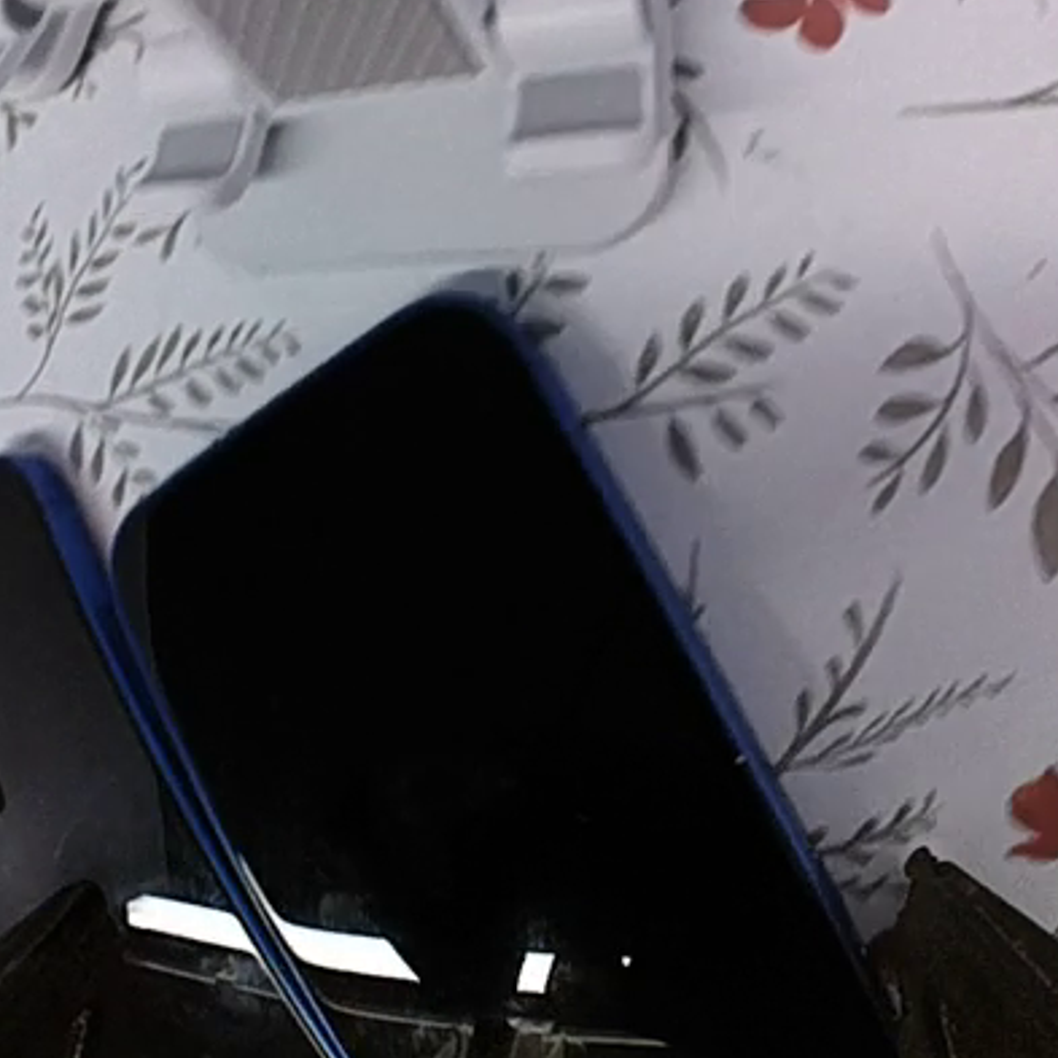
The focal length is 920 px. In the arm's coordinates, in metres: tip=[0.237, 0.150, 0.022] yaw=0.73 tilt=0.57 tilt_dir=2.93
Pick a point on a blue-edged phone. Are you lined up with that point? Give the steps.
Blue-edged phone: pixel (440, 714)
Where the gripper would land: (538, 903)
Gap right in the image ~ -0.012 m
Gap up in the image ~ 0.023 m
Image right, in the arm's axes = (cos(yaw), sin(yaw)) = (cos(0.73), sin(0.73)) = (0.745, 0.667)
Image up, in the arm's axes = (-sin(yaw), cos(yaw)) = (-0.667, 0.745)
Move = gap right * image right + gap up * image up = -0.012 * (0.745, 0.667) + 0.023 * (-0.667, 0.745) = (-0.024, 0.009) m
Goal = tip + move = (0.237, 0.150) + (-0.024, 0.009) = (0.213, 0.159) m
Length of the move = sqrt((-0.024)**2 + 0.009**2) = 0.026 m
Lined up (within 0.02 m)? 0.026 >= 0.02, so no
